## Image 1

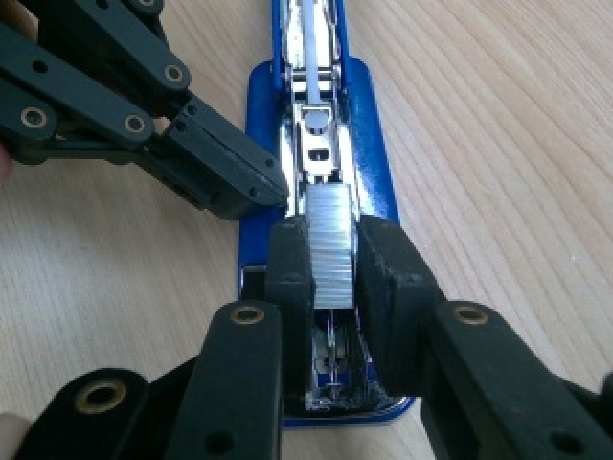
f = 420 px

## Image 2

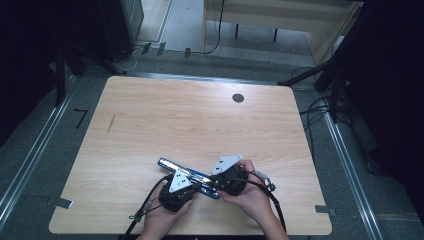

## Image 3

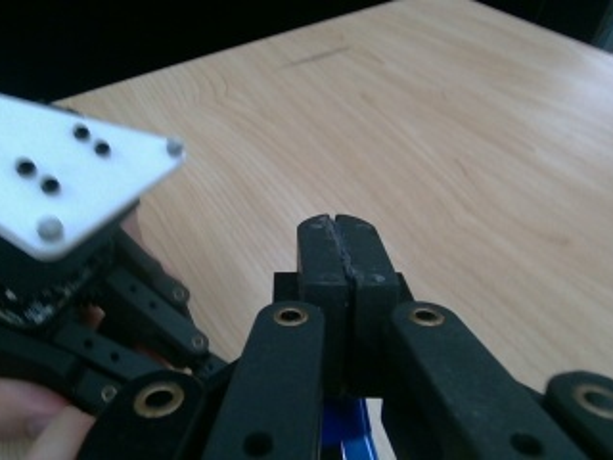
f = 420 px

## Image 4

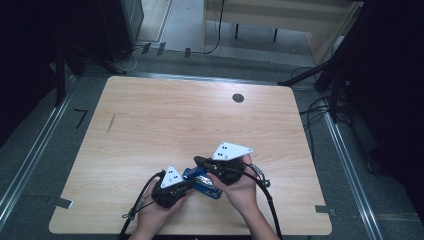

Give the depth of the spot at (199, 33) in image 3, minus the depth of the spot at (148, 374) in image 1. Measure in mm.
461 millimeters

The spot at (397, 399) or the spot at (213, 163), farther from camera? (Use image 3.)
the spot at (213, 163)

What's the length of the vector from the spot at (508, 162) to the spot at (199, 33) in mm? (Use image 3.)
approximately 478 millimeters

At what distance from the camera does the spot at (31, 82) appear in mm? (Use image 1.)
approximately 92 millimeters

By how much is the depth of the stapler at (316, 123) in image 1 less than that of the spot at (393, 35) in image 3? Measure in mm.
335 millimeters

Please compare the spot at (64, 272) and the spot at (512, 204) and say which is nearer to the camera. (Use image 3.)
the spot at (64, 272)

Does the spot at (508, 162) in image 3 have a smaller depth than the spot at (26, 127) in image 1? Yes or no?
no

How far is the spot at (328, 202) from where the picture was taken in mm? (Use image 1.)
approximately 101 millimeters

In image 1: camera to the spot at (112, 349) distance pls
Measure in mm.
approximately 140 millimeters

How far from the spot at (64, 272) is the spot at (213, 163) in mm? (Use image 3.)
approximately 197 millimeters

